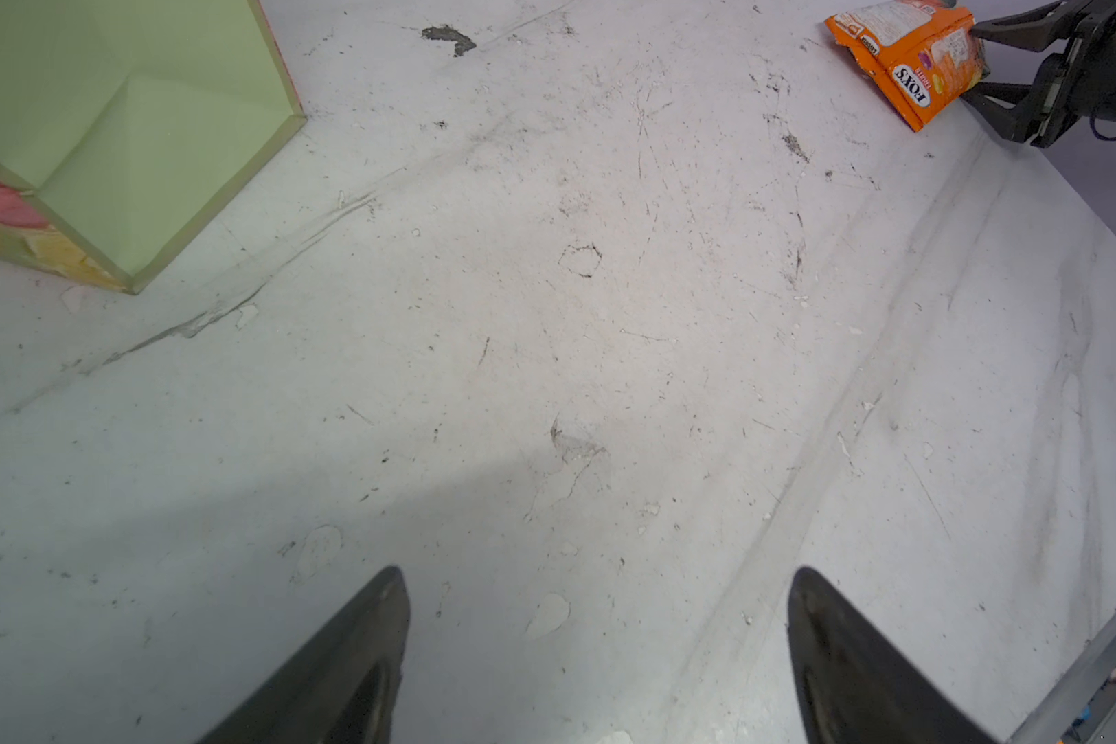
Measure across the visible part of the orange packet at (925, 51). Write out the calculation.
True span ~ 11.0 cm
Endpoints: (883, 2), (961, 93)
Span in pixels = sqrt((961 - 883)**2 + (93 - 2)**2) = 120 px
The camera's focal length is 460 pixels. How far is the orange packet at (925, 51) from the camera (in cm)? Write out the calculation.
Distance = focal length * true span / span in pixels = 460 * 11.0 / 120 = 42.2 cm
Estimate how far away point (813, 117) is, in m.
0.38
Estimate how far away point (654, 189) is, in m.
0.29
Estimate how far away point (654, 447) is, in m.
0.21
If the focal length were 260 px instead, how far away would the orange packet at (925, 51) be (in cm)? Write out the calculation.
Distance = focal length * true span / span in pixels = 260 * 11.0 / 120 = 23.8 cm
